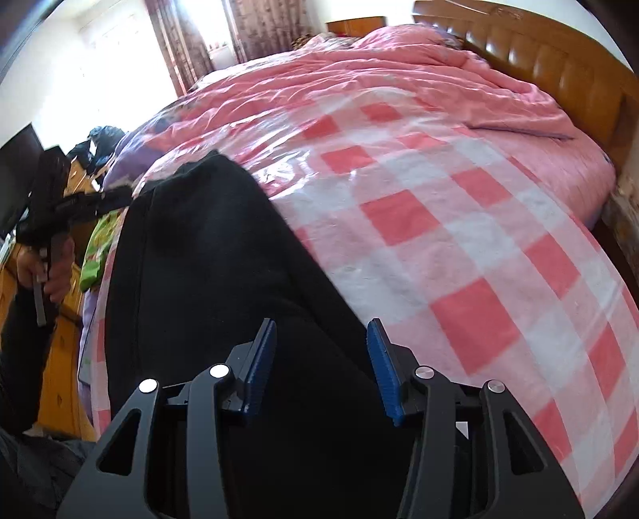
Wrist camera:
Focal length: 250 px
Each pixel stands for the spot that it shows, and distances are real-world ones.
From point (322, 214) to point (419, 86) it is 0.606m.
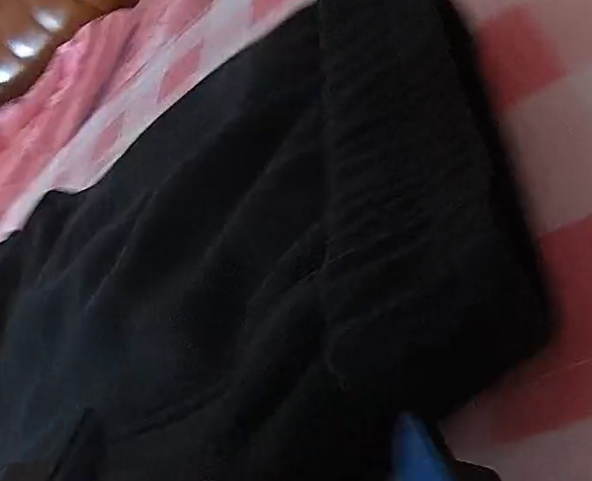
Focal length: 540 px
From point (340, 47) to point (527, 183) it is 0.079m.
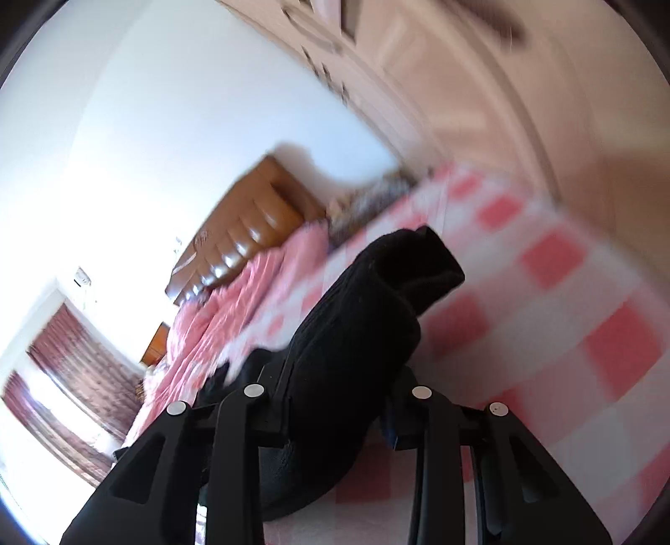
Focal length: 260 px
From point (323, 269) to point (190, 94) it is 1.942m.
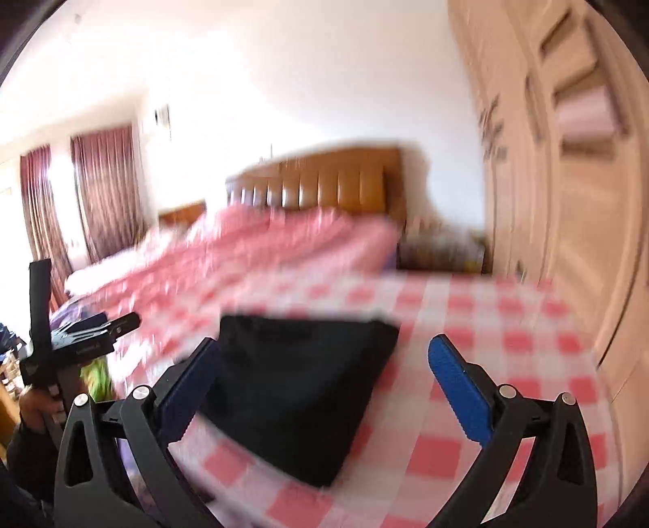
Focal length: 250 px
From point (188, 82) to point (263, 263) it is 3.054m.
